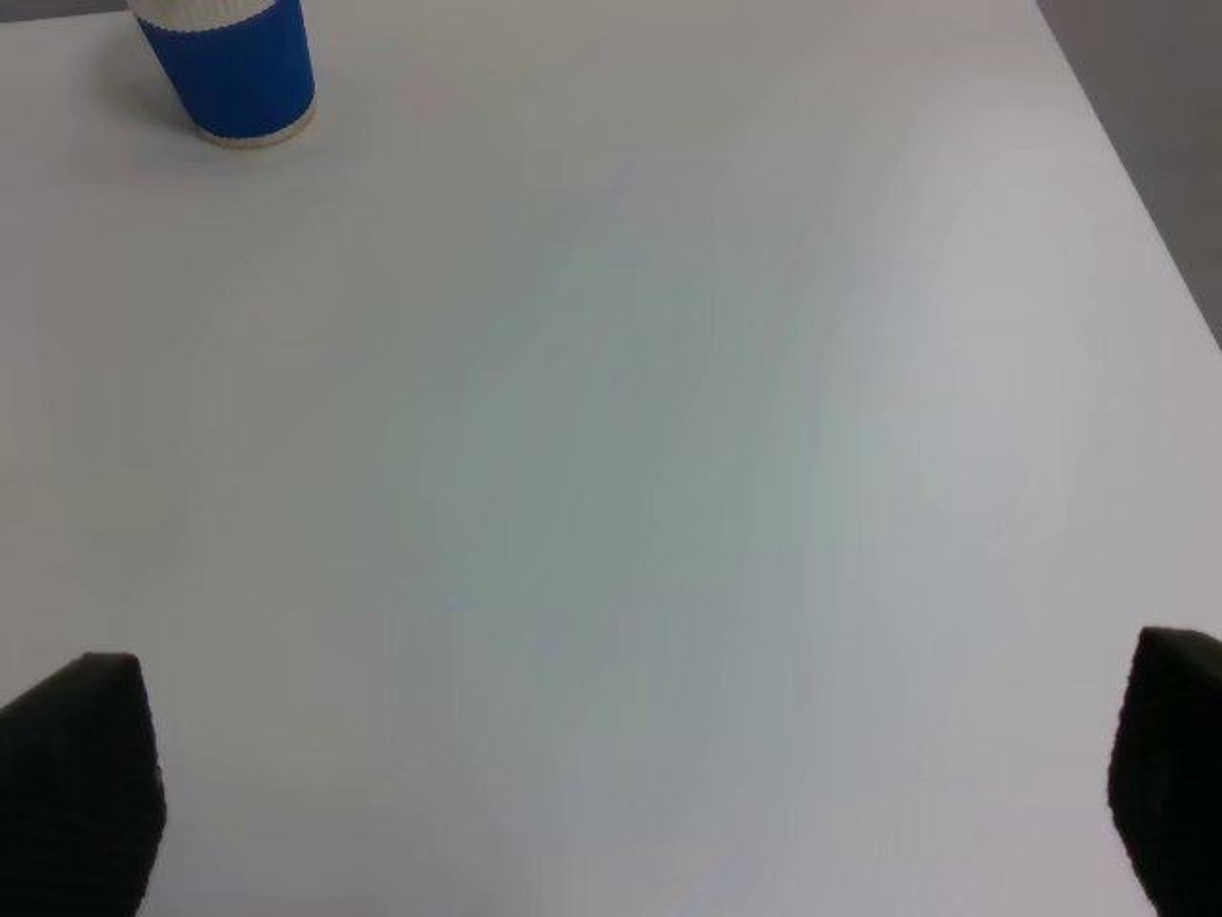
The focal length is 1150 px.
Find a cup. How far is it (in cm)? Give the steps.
Location: (224, 65)
Opposite edges: (165, 73), (312, 73)
Apparent size = 312 - 165 = 147 px
Physical size ~ 6.0 cm
Depth = focal length * physical size / apparent size = 1150 * 6.0 / 147 = 46.9 cm
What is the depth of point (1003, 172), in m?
0.481
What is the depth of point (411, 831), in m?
0.319
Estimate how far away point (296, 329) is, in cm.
44.3
